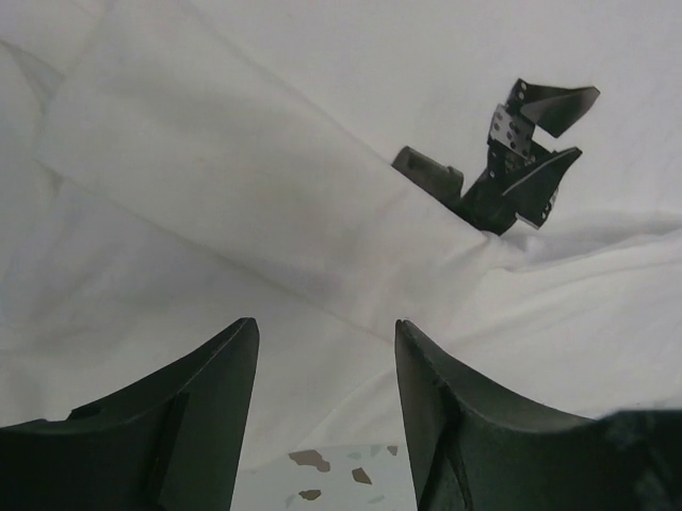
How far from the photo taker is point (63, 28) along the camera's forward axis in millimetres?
139

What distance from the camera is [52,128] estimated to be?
14.6cm

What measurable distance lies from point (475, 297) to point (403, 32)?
14.0cm

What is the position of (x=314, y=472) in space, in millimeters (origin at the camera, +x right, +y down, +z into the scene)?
(-18, 119, 231)

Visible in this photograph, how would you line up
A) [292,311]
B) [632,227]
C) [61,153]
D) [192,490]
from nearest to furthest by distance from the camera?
1. [192,490]
2. [61,153]
3. [292,311]
4. [632,227]

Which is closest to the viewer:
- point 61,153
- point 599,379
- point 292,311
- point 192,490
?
point 192,490

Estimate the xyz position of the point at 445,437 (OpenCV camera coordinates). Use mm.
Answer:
(18, 33, 77)

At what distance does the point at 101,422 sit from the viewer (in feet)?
0.20

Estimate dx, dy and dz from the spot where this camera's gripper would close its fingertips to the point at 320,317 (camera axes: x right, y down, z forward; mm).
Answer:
(-5, 4, 56)

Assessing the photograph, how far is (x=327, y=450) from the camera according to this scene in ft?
0.75

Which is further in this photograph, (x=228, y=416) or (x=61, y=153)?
(x=61, y=153)

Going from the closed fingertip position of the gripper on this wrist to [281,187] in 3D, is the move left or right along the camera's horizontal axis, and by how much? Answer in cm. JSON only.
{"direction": "left", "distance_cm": 2.0}

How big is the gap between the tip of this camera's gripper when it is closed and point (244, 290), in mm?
55

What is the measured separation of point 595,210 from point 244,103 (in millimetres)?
207

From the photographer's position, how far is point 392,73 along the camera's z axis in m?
0.18

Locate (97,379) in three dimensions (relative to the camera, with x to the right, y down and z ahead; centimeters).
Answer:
(-10.7, 5.2, 17.6)

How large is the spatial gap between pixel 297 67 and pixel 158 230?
0.09m

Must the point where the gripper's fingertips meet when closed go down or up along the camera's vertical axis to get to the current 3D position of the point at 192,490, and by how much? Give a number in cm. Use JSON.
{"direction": "down", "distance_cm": 2.3}

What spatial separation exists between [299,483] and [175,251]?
148mm

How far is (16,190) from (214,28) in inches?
3.65

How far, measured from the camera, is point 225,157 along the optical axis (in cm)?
16.8

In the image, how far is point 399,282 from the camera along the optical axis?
213 mm

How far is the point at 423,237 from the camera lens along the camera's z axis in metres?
0.21

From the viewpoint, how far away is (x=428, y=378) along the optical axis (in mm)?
92

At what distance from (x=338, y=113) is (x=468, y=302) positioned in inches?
4.94

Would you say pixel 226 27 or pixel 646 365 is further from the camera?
pixel 646 365

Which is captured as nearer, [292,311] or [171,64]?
[171,64]
